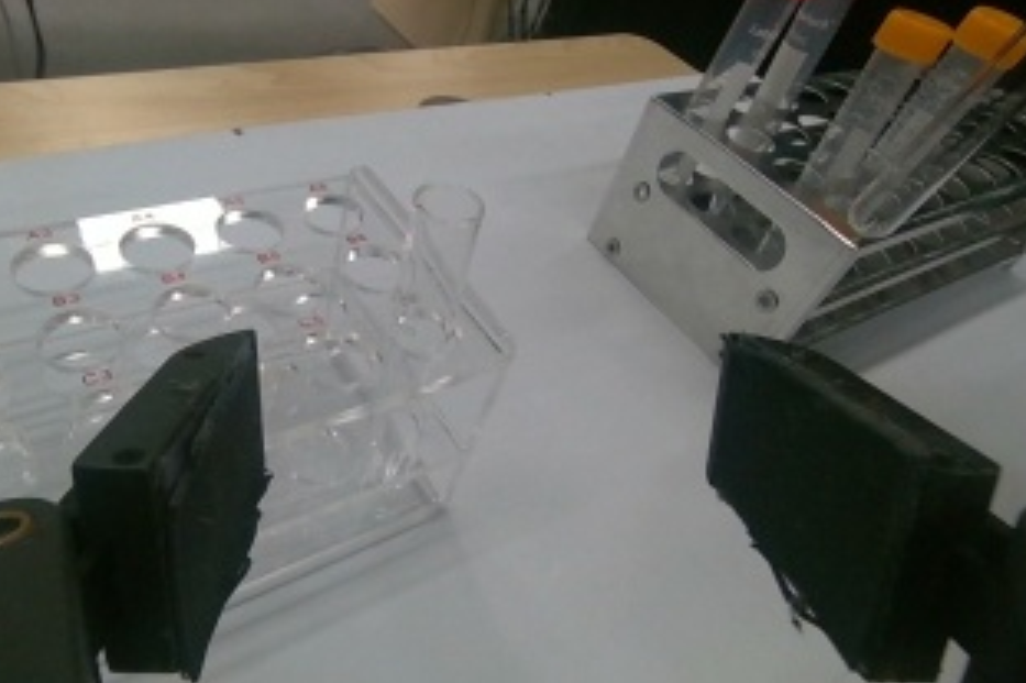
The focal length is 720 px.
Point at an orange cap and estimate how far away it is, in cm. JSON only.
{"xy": [912, 34], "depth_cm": 23.7}
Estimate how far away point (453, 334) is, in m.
0.174
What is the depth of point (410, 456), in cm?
20.0
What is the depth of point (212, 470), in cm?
8.0
